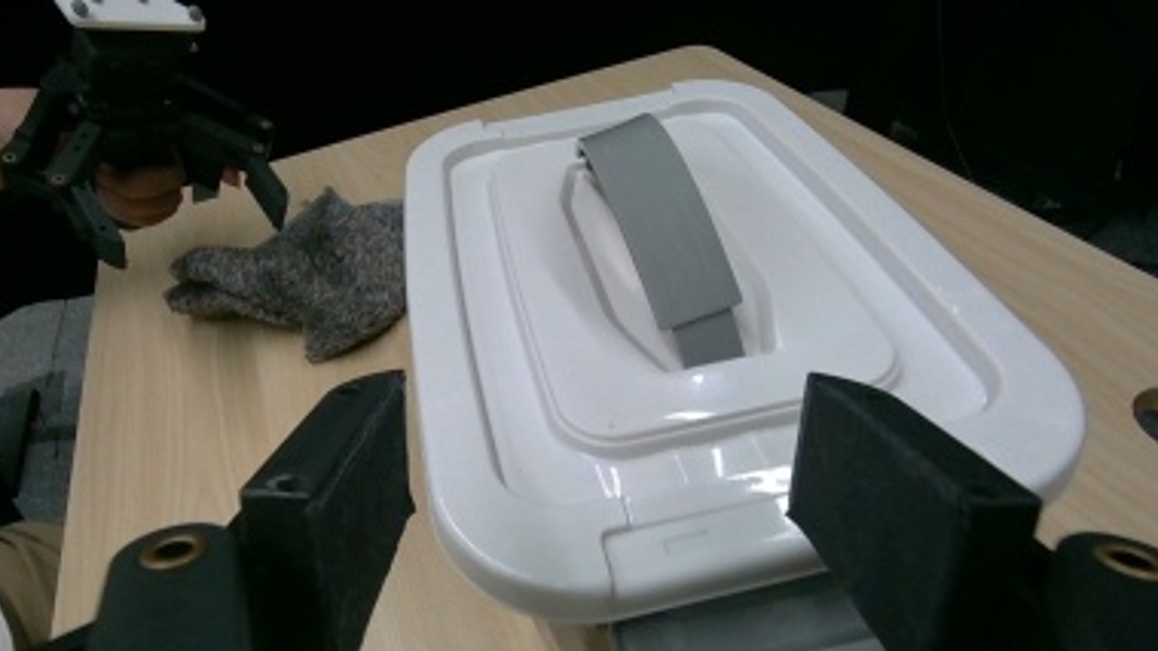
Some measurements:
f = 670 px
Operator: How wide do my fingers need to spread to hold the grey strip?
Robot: About 25 mm
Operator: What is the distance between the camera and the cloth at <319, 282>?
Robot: About 400 mm
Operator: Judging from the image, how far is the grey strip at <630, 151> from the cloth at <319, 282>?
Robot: About 256 mm
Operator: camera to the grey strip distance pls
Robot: About 201 mm
